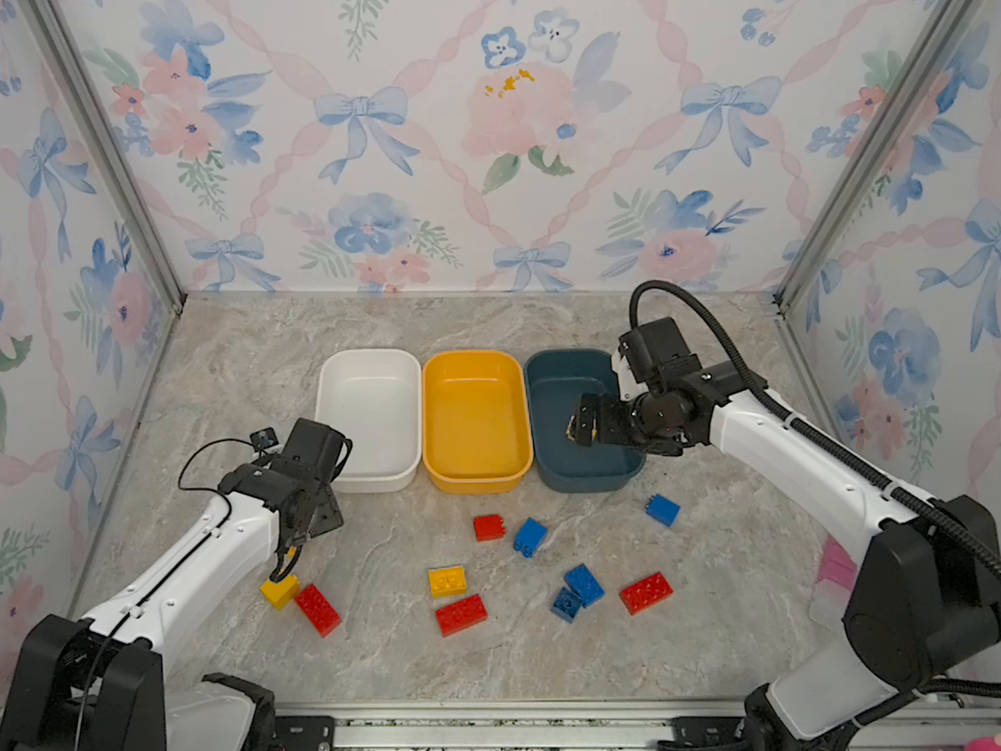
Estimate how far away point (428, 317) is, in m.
1.21
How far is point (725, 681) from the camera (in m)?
0.81
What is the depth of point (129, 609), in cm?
45.8
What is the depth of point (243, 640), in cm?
83.8
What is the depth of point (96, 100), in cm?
94.9
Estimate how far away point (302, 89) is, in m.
0.96
